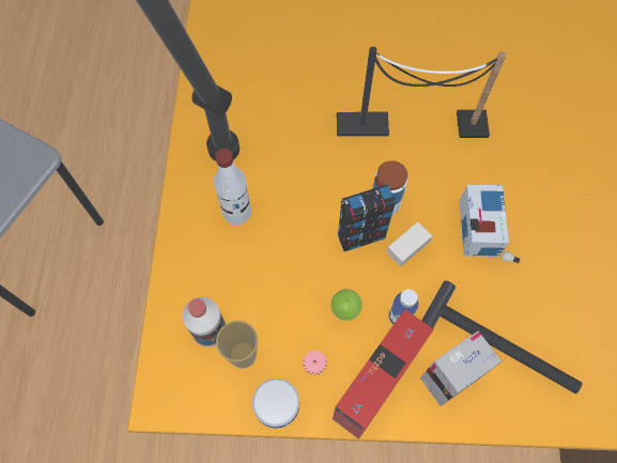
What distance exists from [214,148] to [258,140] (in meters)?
0.10

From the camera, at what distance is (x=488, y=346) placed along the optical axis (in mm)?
1077

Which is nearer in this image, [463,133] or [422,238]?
[422,238]

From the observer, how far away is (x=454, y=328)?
124.7cm

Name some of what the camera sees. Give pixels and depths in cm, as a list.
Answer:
- bottle (403,303): 114.2 cm
- box (381,373): 105.4 cm
- gear (312,366): 120.5 cm

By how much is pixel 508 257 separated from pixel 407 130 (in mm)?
356

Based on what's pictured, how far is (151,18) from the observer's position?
0.92 m

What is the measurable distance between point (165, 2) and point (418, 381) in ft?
2.58

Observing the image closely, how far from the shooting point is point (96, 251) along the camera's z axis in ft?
7.39

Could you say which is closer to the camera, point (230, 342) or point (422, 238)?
point (230, 342)

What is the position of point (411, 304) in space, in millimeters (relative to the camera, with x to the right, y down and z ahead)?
(182, 129, 1141)

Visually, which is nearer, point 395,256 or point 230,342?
point 230,342

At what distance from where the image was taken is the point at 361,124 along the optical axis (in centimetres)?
141.0

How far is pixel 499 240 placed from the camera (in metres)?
1.24

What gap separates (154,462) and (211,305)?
106.4 cm

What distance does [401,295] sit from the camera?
114.8 cm

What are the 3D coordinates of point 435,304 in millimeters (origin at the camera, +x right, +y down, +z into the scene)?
(245, 140, 1240)

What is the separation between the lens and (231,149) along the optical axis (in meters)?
1.36
